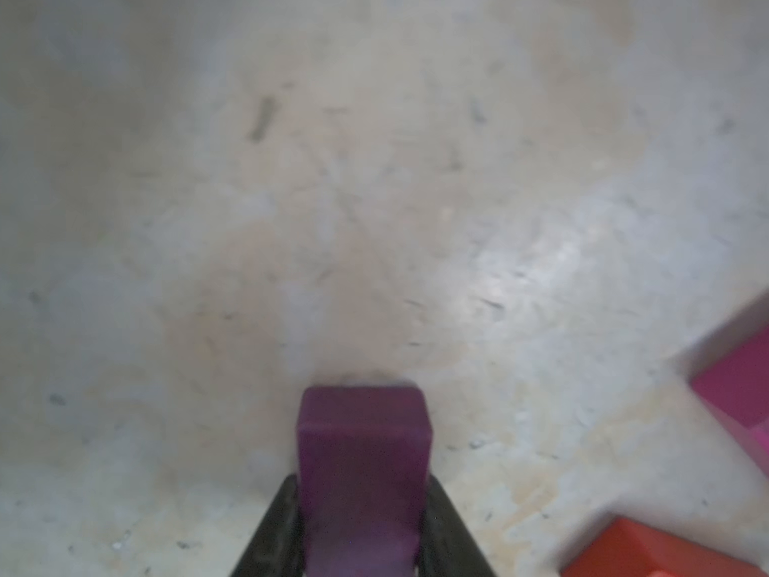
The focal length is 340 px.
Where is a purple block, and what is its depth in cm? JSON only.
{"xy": [363, 429], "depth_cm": 6.8}
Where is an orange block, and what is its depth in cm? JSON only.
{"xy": [631, 550], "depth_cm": 8.9}
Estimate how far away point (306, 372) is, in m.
0.077
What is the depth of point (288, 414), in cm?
8.1
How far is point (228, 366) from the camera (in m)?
0.077
